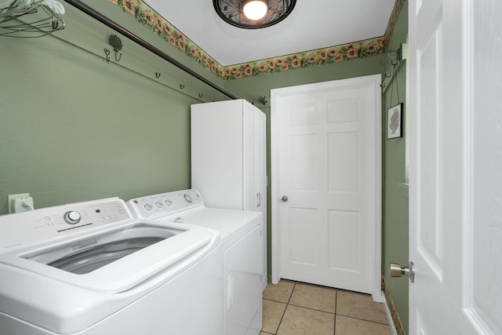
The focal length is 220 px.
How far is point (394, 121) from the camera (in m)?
1.602
